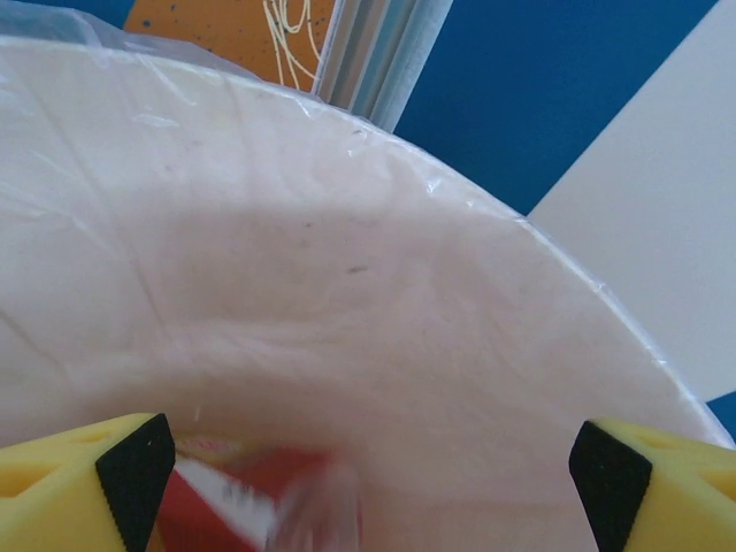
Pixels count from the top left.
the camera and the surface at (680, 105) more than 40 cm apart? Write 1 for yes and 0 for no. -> 0
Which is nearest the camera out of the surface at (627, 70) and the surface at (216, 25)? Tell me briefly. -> The surface at (627, 70) is closer to the camera.
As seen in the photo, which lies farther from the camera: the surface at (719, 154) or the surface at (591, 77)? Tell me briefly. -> The surface at (591, 77), by depth.
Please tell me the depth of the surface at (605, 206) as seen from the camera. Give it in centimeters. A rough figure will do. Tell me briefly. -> Somewhere near 19 cm.
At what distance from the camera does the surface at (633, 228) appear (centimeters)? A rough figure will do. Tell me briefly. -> 19 cm from the camera.
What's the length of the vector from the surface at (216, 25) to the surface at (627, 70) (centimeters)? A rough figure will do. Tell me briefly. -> Looks like 17 cm.
